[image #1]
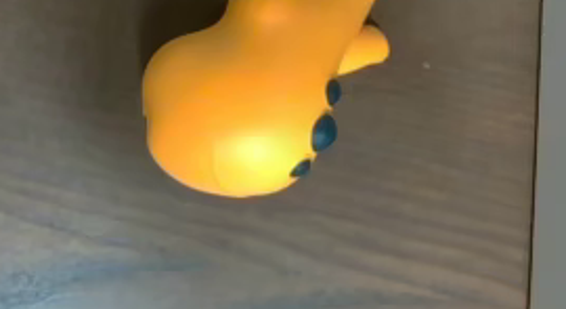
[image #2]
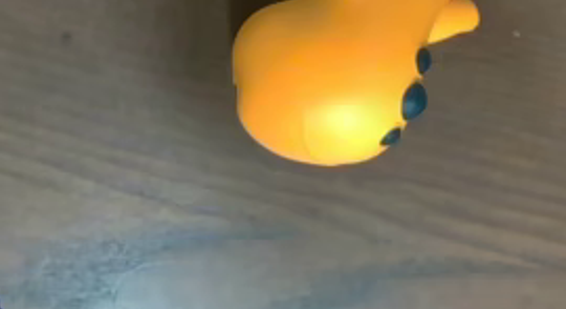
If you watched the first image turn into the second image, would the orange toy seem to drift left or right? right
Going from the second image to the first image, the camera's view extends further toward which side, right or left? right
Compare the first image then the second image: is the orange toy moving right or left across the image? right
